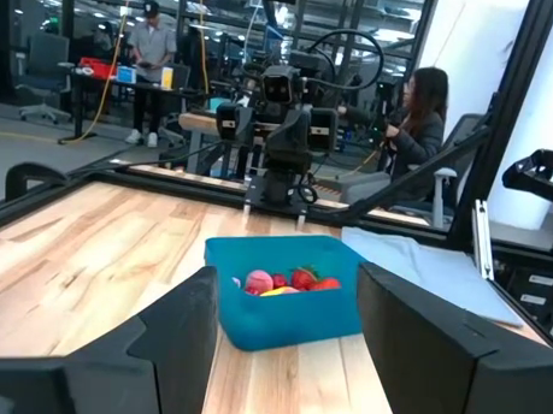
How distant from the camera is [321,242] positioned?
20.17 inches

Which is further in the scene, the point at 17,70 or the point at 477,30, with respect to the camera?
the point at 17,70

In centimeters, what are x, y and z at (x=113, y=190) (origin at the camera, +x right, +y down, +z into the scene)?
(-30.9, -3.1, 72.0)

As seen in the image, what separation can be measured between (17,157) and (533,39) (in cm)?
378.3

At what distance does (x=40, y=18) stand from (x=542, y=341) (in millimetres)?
5192

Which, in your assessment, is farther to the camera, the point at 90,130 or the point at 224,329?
the point at 90,130

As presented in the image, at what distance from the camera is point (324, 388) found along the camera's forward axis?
0.35 meters

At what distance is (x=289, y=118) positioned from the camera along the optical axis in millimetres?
575

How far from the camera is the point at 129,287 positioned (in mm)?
432

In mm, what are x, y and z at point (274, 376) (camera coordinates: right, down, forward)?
(-3, 152, 348)

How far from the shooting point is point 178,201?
73.5 cm

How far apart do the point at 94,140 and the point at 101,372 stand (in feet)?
15.60

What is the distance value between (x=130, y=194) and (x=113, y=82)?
11.157ft

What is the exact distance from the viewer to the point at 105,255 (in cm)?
48.5

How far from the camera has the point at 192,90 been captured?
3463 mm

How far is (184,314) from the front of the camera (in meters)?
0.07

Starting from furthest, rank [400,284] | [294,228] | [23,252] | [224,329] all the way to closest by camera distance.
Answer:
1. [294,228]
2. [23,252]
3. [224,329]
4. [400,284]

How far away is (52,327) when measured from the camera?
1.121ft

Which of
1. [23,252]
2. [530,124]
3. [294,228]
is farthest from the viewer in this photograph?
[530,124]

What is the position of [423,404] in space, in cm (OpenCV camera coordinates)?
(2.7, 3.7, 7.4)

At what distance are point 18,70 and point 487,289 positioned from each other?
5.24 meters

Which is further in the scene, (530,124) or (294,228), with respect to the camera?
(530,124)

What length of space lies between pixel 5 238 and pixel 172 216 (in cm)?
25.5
